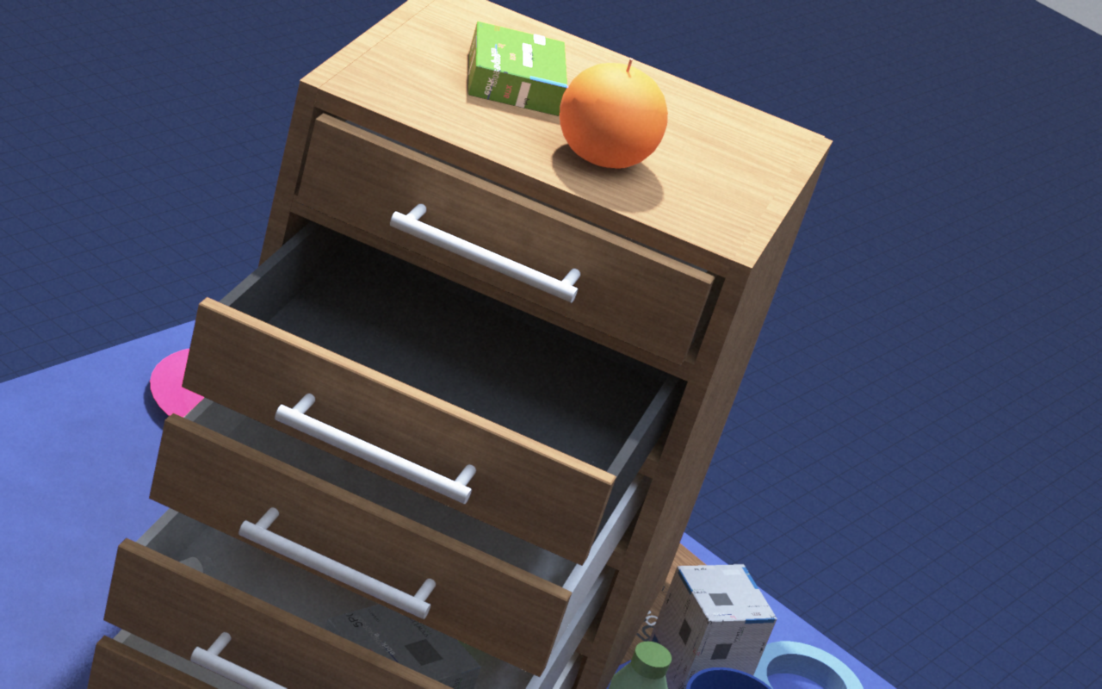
Operator: What is the depth value of the box seen at (712, 622)?
Robot: approx. 5.7 ft
Operator: How far off is the spot at (598, 673) from whoever took this picture?
Robot: approx. 5.6 ft
Operator: Where along the depth axis is the spot at (622, 288), counting from the camera?
Robot: approx. 5.0 ft
